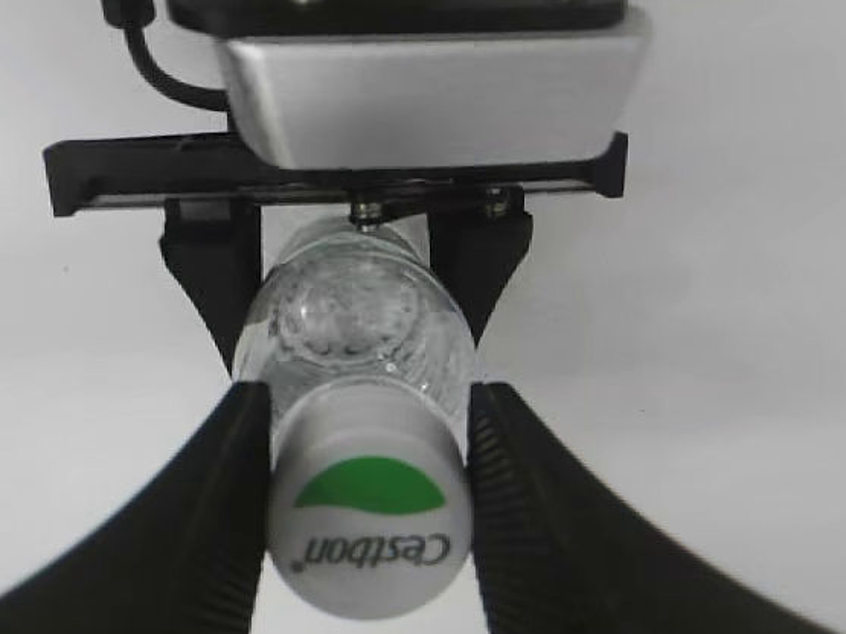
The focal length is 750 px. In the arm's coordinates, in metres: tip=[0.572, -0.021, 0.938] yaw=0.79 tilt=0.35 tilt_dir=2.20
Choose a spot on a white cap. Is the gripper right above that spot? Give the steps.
White cap: pixel (371, 534)
Where the gripper would land: (373, 441)
Gap right in the image: about -0.003 m
Gap up in the image: about -0.007 m
Image right, in the arm's axes = (cos(yaw), sin(yaw)) = (cos(0.79), sin(0.79)) = (0.704, 0.710)
Image up, in the arm's axes = (-sin(yaw), cos(yaw)) = (-0.710, 0.704)
Move = gap right * image right + gap up * image up = -0.003 * (0.704, 0.710) + (-0.007) * (-0.710, 0.704) = (0.003, -0.007) m
New position = tip + move = (0.572, -0.021) + (0.003, -0.007) = (0.575, -0.028) m
Distance to move = sqrt(0.003^2 + (-0.007)^2) = 0.008 m
Lined up (within 0.02 m)? 0.008 < 0.02, so yes
